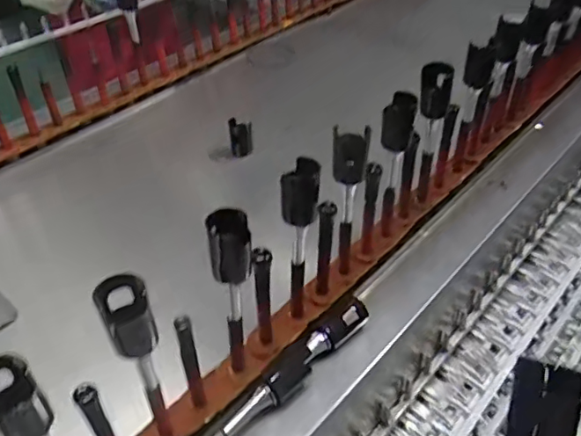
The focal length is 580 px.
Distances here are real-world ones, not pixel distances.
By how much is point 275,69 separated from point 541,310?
750 mm

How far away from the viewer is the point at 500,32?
86.6 centimetres

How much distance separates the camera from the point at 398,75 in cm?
115.7

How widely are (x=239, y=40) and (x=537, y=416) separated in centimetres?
111.4

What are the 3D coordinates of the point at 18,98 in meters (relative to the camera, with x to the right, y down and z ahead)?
(-0.466, -0.206, 0.989)

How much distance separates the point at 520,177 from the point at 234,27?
2.306ft

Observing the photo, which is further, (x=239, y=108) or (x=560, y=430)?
(x=239, y=108)

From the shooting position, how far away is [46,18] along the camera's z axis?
1.350m

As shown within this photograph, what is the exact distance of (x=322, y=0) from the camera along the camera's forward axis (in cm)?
145.3

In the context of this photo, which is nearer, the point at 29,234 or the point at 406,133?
the point at 406,133

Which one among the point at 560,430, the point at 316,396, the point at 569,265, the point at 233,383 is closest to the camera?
the point at 560,430

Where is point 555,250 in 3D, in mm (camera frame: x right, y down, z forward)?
(476, 59, 1040)

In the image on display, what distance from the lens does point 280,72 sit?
4.261ft

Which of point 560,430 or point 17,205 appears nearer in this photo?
point 560,430

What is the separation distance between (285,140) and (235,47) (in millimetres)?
234

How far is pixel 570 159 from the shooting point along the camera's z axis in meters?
1.137

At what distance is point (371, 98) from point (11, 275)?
2.572 feet

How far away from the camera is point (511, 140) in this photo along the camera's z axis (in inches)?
41.03

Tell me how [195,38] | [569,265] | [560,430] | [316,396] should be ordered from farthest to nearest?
[195,38] > [569,265] > [316,396] > [560,430]

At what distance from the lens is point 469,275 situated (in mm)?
982

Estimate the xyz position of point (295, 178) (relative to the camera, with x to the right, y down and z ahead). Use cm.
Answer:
(0.5, -4.1, 59.9)

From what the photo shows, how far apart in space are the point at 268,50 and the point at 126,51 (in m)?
0.322

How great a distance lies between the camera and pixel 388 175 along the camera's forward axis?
76.7 cm
